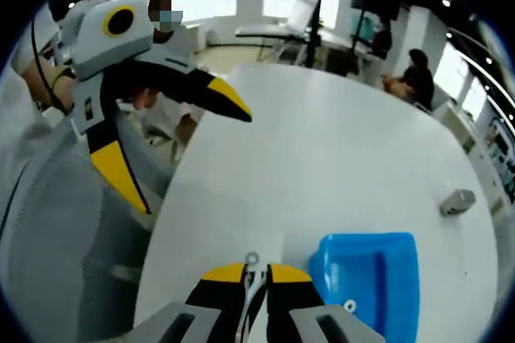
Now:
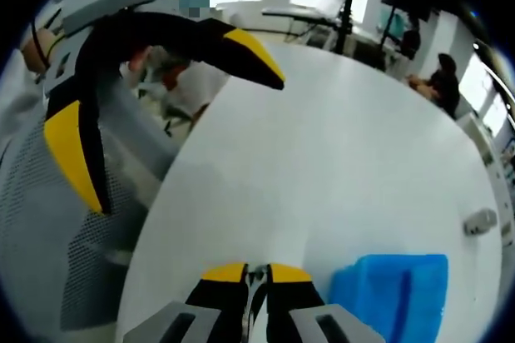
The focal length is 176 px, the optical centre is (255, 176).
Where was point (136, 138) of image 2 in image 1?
[139, 164]
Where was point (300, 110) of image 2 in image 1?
[273, 127]
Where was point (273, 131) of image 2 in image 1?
[250, 149]
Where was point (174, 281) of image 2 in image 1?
[181, 278]
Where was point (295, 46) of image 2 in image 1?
[268, 65]
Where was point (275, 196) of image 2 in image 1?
[256, 201]
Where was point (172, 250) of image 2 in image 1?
[178, 252]
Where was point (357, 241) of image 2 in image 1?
[328, 231]
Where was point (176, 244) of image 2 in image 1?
[181, 247]
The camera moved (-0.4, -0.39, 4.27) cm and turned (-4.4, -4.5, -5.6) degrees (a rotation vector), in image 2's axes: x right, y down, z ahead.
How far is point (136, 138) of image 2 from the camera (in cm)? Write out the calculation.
Match in image 1: (139, 164)
Lens distortion: too large to triangulate
Estimated depth ~ 14.8 cm
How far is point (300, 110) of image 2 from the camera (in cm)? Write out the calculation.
Match in image 1: (273, 127)
Lens distortion: too large to triangulate
Estimated depth ~ 23.7 cm
